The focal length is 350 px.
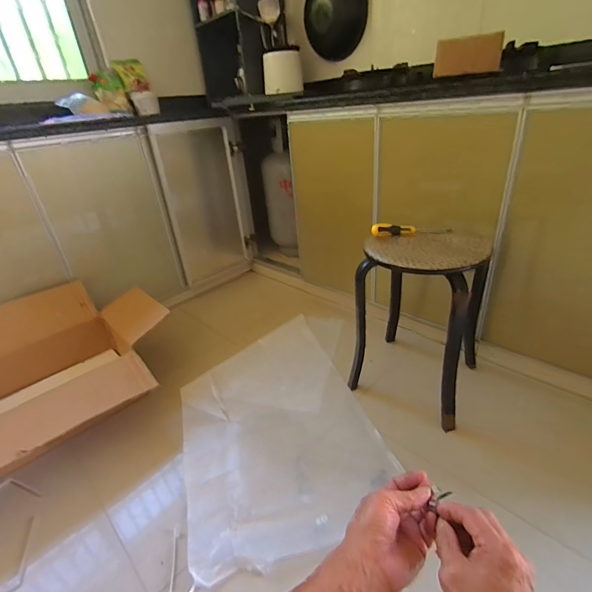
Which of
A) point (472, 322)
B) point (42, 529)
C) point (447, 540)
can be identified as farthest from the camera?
point (472, 322)

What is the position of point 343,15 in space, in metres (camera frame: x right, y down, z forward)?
(0.199, -1.177, 1.462)

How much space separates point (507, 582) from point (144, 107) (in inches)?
77.22

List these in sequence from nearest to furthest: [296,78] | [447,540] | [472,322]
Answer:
[447,540]
[472,322]
[296,78]

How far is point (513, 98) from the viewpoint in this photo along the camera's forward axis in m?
0.821

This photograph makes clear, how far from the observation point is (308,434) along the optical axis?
0.926 metres

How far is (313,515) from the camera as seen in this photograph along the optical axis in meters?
0.740

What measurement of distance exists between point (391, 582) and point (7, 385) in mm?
1304

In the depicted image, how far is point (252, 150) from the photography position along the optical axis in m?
1.794

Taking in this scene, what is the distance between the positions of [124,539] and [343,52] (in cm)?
188.3

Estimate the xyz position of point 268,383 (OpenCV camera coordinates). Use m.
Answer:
(-0.087, 0.283, 1.123)

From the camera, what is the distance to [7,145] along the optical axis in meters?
1.059

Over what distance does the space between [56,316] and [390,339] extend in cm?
118.0

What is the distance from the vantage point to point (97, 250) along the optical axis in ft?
7.934

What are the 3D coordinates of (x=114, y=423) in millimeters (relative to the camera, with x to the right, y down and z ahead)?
(-506, 356, 972)

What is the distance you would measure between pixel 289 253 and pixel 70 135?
3.456 feet

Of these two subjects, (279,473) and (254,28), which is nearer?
(279,473)

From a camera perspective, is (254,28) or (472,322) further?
(254,28)

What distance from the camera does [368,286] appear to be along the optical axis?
1.284 meters

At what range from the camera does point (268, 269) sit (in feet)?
6.152

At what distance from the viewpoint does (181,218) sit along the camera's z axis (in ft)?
6.544

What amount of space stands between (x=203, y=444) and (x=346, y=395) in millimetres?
423

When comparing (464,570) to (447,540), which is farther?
(447,540)
